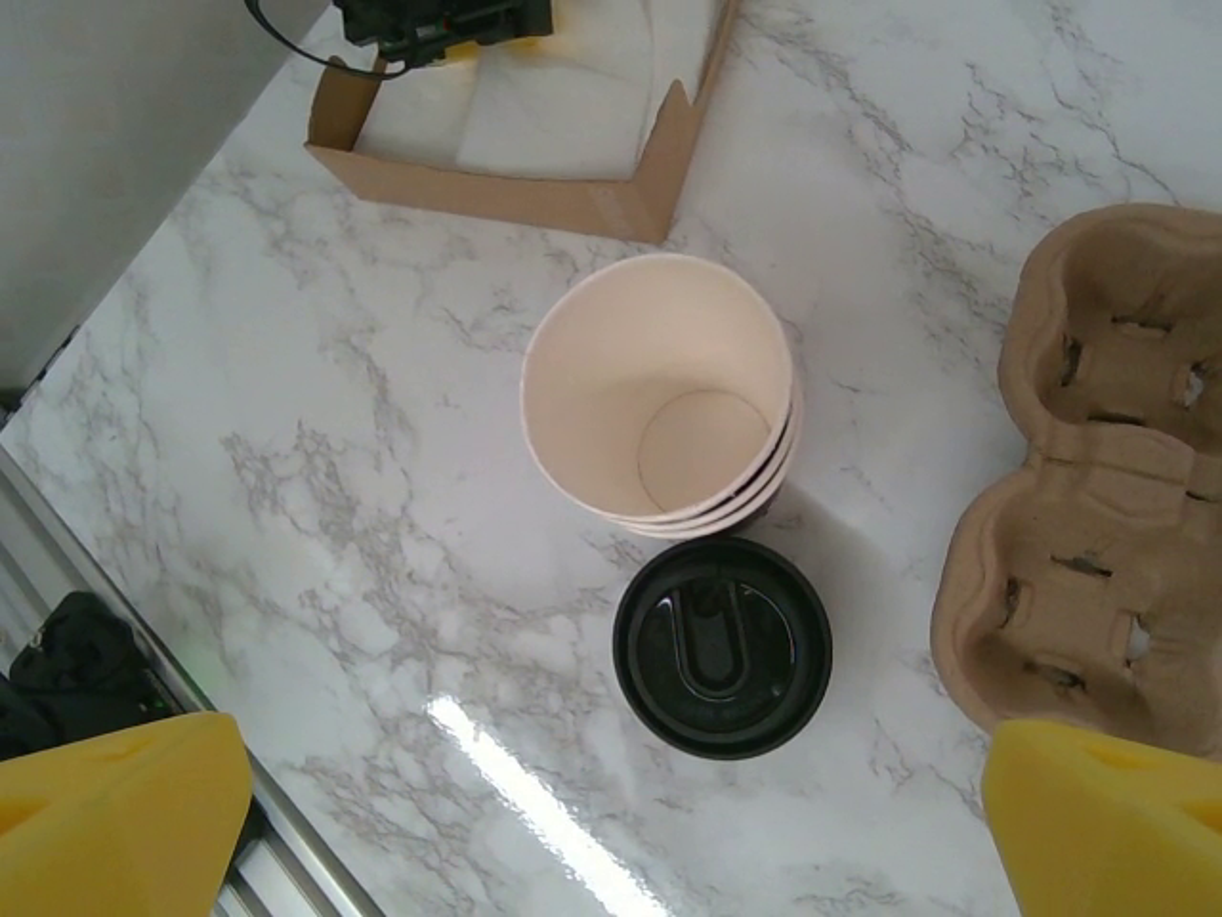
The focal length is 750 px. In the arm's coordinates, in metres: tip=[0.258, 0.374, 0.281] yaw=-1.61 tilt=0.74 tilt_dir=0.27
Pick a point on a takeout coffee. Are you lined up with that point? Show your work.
Takeout coffee: pixel (724, 648)
Where the gripper would land if it went straight down: (761, 700)
Error right in the image ≈ -0.013 m
Error up in the image ≈ 0.019 m
Image right, in the arm's axes = (cos(yaw), sin(yaw)) = (cos(-1.61), sin(-1.61)) = (-0.039, -0.999)
Image up, in the arm's axes = (-sin(yaw), cos(yaw)) = (0.999, -0.039)
Move = error right × image right + error up × image up = -0.013 × (-0.039, -0.999) + 0.019 × (0.999, -0.039) = (0.019, 0.012) m
Goal = tip + move = (0.258, 0.374) + (0.019, 0.012) = (0.277, 0.386) m
Distance to move = √(0.019² + 0.012²) = 0.022 m
Lined up (within 0.02 m)? 0.022 ≥ 0.02, so no
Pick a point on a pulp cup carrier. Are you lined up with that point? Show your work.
Pulp cup carrier: pixel (1119, 476)
Where the gripper would land if it went straight down: (761, 700)
Error right in the image ≈ 0.133 m
Error up in the image ≈ 0.079 m
Image right, in the arm's axes = (cos(yaw), sin(yaw)) = (cos(-1.61), sin(-1.61)) = (-0.039, -0.999)
Image up, in the arm's axes = (-sin(yaw), cos(yaw)) = (0.999, -0.039)
Move = error right × image right + error up × image up = 0.133 × (-0.039, -0.999) + 0.079 × (0.999, -0.039) = (0.074, -0.136) m
Goal = tip + move = (0.258, 0.374) + (0.074, -0.136) = (0.332, 0.238) m
Distance to move = √(0.074² + (-0.136)²) = 0.155 m
Lined up (within 0.02 m)? 0.155 ≥ 0.02, so no
